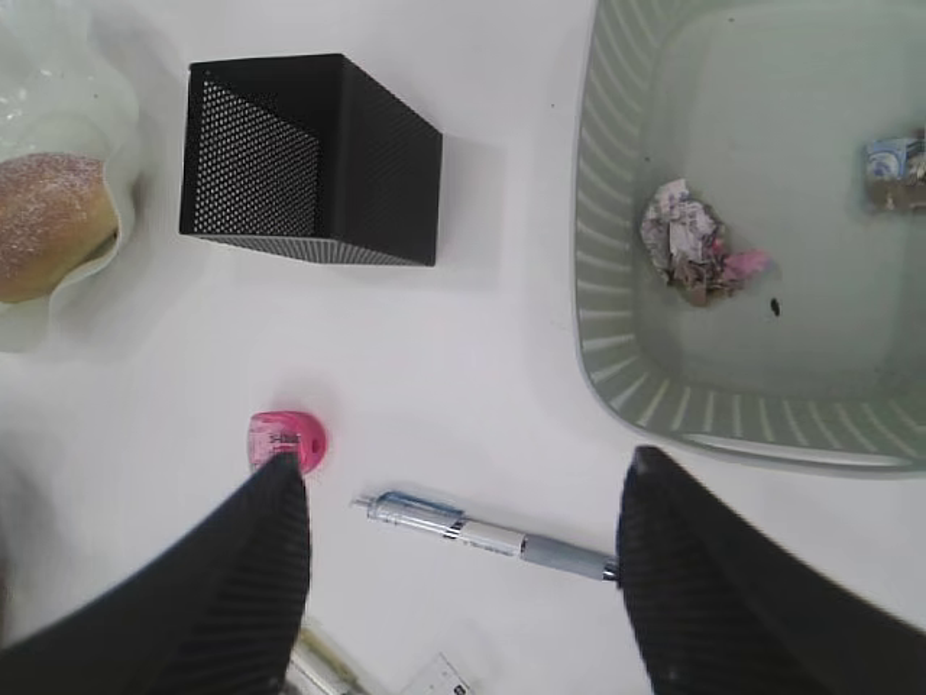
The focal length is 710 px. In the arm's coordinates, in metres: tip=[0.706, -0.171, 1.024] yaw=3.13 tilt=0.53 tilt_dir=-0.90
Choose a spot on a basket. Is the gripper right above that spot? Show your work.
Basket: pixel (608, 349)
Where the gripper would land: (587, 381)
Gap right in the picture ~ 0.003 m
Gap up in the picture ~ 0.009 m
Picture right, in the arm's axes = (cos(yaw), sin(yaw)) = (cos(3.13), sin(3.13)) = (-1.000, 0.012)
Picture up, in the arm's axes = (-sin(yaw), cos(yaw)) = (-0.012, -1.000)
Move = gap right * picture right + gap up * picture up = 0.003 * (-1.000, 0.012) + 0.009 * (-0.012, -1.000) = (-0.003, -0.009) m
Goal = tip + move = (0.706, -0.171) + (-0.003, -0.009) = (0.703, -0.180) m
Distance to move = sqrt((-0.003)**2 + (-0.009)**2) = 0.009 m
Lined up (within 0.02 m)? 0.009 < 0.02, so yes
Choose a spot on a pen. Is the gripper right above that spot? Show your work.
Pen: pixel (492, 537)
Where the gripper would land: (587, 381)
Gap right in the picture ~ -0.059 m
Gap up in the picture ~ -0.089 m
Picture right, in the arm's axes = (cos(yaw), sin(yaw)) = (cos(3.13), sin(3.13)) = (-1.000, 0.012)
Picture up, in the arm's axes = (-sin(yaw), cos(yaw)) = (-0.012, -1.000)
Move = gap right * picture right + gap up * picture up = -0.059 * (-1.000, 0.012) + (-0.089) * (-0.012, -1.000) = (0.060, 0.088) m
Goal = tip + move = (0.706, -0.171) + (0.060, 0.088) = (0.766, -0.083) m
Distance to move = sqrt(0.060**2 + 0.088**2) = 0.107 m
Lined up (within 0.02 m)? 0.107 >= 0.02, so no
